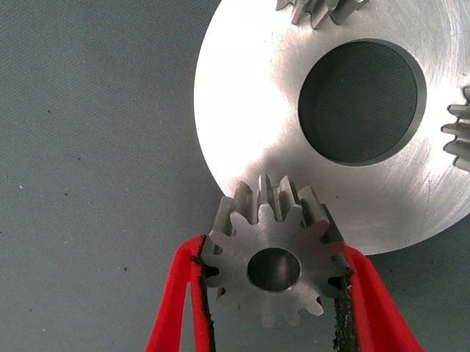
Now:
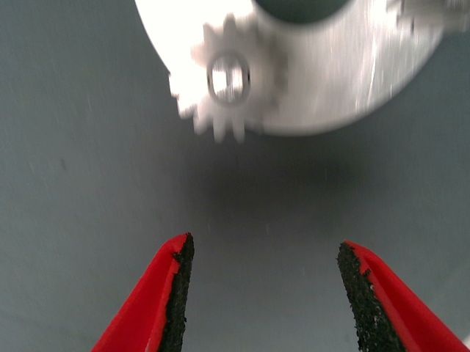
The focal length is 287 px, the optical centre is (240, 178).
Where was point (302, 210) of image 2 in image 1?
hidden
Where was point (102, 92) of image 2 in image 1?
[164, 207]
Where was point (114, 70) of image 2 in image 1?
[176, 190]
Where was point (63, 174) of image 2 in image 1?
[123, 273]
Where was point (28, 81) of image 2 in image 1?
[103, 196]
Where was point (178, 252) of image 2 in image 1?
on the gripper
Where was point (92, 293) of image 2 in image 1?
out of view
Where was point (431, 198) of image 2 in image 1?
out of view
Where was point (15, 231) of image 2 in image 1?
[76, 316]
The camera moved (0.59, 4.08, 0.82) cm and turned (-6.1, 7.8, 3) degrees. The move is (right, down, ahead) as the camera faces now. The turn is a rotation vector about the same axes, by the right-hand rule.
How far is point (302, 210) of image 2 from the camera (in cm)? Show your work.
Same point in image 1: hidden, so can't triangulate
Depth by eye ≈ 15.8 cm
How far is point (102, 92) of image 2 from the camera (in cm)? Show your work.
Same point in image 1: (164, 207)
Lens distortion: small
Corrected for the turn = (164, 207) rotated by (6.1, -7.8, -3) degrees = (122, 182)
Parallax in y = 182 - 92 = 90 px
Pixels from centre = 182 - 178 = 4 px
Depth = (focal length · move down - pixels from centre · move ahead) / parallax = (287 · 4.08 - 4 · 0.82) / 90 = (1170.96 - 3.28) / 90 = 1167.68 / 90 = 13.0 cm
